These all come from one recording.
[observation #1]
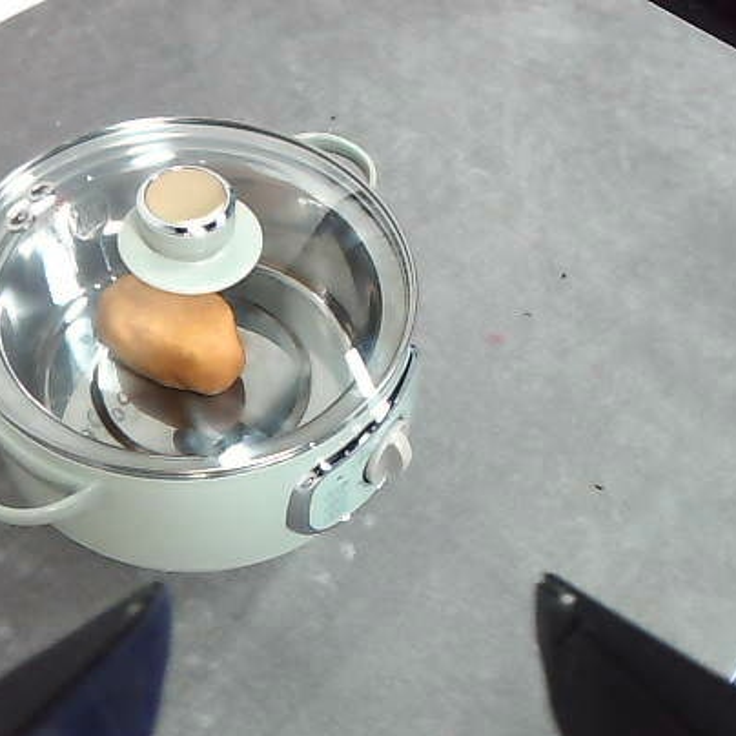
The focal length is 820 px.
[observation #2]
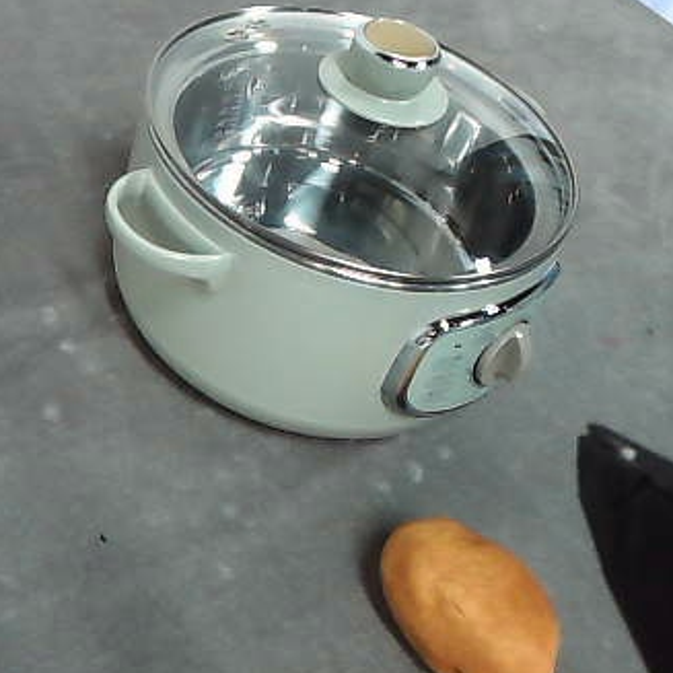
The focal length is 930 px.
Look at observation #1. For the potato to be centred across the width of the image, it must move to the right.
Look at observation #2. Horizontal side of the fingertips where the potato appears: right
